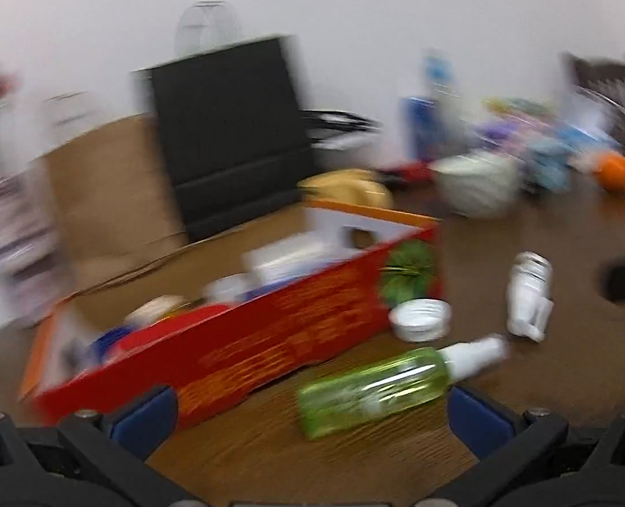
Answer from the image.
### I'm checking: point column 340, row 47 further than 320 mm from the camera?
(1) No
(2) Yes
(2) Yes

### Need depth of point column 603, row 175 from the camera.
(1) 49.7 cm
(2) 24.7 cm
(1) 49.7 cm

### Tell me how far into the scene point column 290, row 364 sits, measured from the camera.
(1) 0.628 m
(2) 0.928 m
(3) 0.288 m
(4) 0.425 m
(3) 0.288 m

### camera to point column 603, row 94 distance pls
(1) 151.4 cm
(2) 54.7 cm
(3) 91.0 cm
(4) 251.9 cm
(3) 91.0 cm

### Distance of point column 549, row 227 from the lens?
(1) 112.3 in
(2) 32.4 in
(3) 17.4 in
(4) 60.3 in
(3) 17.4 in

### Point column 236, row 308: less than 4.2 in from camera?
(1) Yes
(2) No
(2) No

